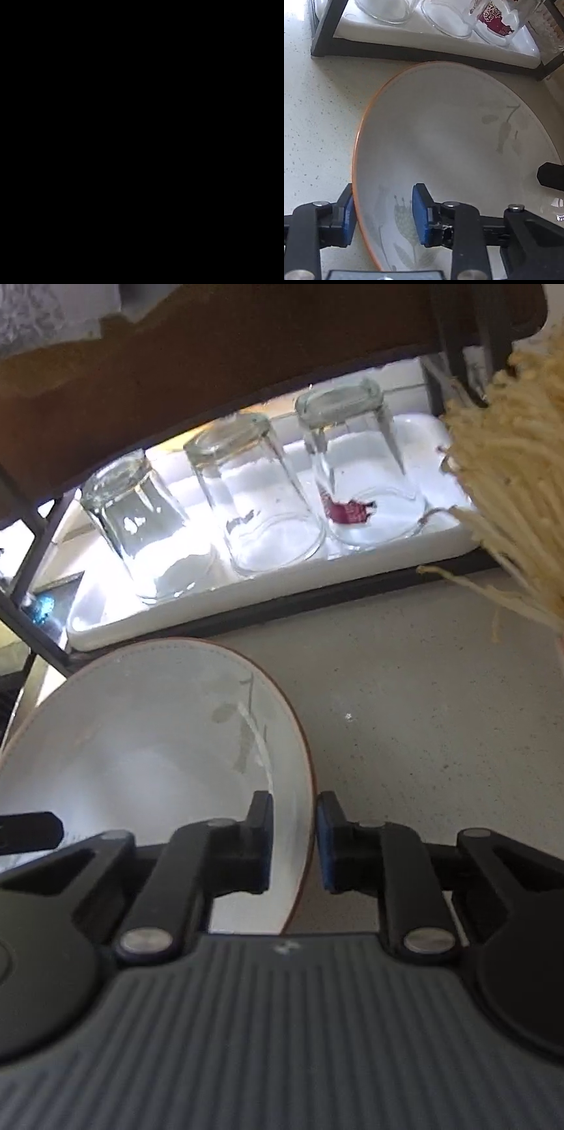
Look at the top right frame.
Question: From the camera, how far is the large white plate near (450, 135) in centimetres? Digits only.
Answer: 20.9

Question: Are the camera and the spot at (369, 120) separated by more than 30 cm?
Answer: Nope

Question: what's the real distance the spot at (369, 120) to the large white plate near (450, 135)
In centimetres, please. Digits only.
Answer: 7.1

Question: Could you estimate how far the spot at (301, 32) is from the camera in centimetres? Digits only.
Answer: 20.5

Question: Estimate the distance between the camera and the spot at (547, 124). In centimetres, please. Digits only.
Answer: 33.4

